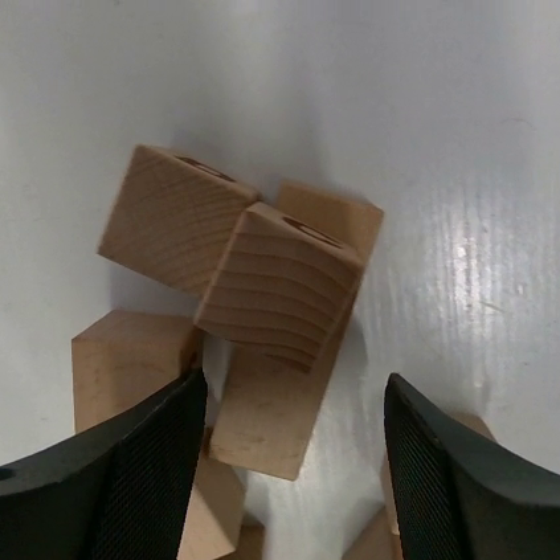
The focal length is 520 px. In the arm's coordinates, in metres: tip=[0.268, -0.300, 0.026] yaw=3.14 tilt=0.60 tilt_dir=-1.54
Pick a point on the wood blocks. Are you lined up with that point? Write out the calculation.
Wood blocks: pixel (276, 424)
Going straight down, the gripper lands at: (293, 376)
Gap right in the image ≈ -0.006 m
Gap up in the image ≈ -0.016 m
Image right, in the arm's axes = (cos(yaw), sin(yaw)) = (cos(3.14), sin(3.14)) = (-1.000, 0.002)
Image up, in the arm's axes = (-sin(yaw), cos(yaw)) = (-0.002, -1.000)
Move = gap right * image right + gap up * image up = -0.006 * (-1.000, 0.002) + (-0.016) * (-0.002, -1.000) = (0.006, 0.016) m
Goal = tip + move = (0.268, -0.300) + (0.006, 0.016) = (0.274, -0.284) m
Distance to move = sqrt(0.006^2 + 0.016^2) = 0.017 m
Lined up (within 0.02 m)? 0.017 < 0.02, so yes
